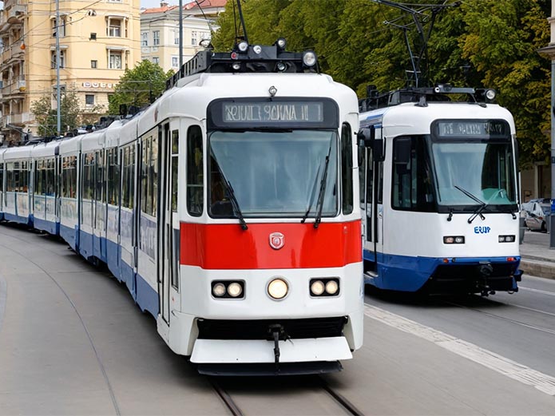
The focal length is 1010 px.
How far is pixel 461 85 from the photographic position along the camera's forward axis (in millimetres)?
37838

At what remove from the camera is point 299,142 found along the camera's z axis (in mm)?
9220

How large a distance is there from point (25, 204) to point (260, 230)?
28.7m

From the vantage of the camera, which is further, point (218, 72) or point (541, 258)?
point (541, 258)

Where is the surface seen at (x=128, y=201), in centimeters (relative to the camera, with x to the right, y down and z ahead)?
(-222, -9, 1492)

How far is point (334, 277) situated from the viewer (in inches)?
357

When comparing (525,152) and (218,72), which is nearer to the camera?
(218,72)

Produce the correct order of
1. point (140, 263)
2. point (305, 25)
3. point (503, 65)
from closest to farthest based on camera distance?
point (140, 263) → point (503, 65) → point (305, 25)

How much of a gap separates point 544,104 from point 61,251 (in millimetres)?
18255

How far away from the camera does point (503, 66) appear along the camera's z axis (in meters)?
36.7

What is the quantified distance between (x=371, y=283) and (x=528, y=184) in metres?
31.6

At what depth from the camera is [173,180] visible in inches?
384

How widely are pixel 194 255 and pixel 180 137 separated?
1.15 meters

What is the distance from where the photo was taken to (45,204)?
31.6 metres

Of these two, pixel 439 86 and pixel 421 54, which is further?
pixel 421 54

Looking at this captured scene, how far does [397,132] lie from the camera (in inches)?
599

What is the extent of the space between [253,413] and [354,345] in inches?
54.9

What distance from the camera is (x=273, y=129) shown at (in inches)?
362

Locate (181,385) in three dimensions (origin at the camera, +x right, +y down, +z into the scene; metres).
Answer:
(-0.91, 1.68, 9.51)

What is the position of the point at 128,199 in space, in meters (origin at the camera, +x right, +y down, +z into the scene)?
(-2.22, -0.13, 14.93)

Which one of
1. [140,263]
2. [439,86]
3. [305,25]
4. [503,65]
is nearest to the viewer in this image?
[140,263]

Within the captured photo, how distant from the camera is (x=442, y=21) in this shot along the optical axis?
3921cm

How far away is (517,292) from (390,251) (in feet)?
10.0
